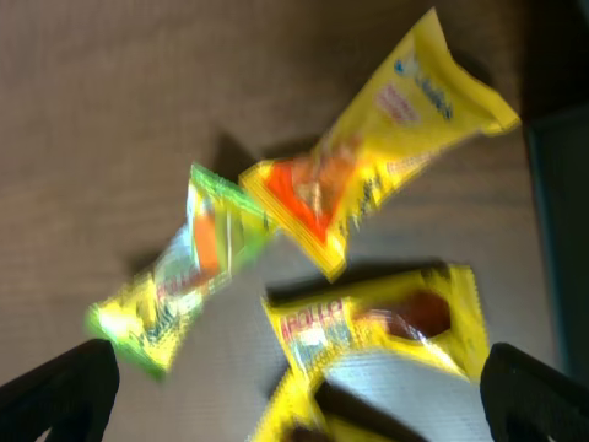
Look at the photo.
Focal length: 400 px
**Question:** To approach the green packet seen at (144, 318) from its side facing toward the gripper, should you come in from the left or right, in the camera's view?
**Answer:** right

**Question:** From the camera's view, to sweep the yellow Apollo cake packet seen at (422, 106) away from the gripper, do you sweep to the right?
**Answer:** yes

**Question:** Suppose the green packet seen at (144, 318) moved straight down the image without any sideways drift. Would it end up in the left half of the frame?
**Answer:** yes

